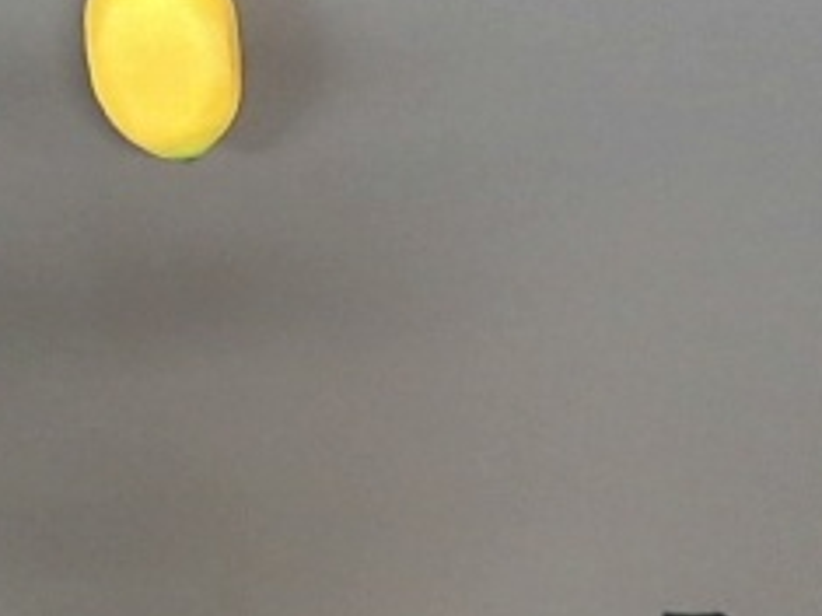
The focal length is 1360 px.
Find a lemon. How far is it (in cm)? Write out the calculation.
Pixel: (159, 5)
Edge pixels: (89, 45), (239, 45)
Apparent size = 239 - 89 = 150 px
Actual size: about 5.9 cm
Distance = focal length * actual size / apparent size = 1360 * 5.9 / 150 = 53.5 cm
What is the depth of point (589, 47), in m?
0.572
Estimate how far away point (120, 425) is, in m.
0.615
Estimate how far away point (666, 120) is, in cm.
57.7
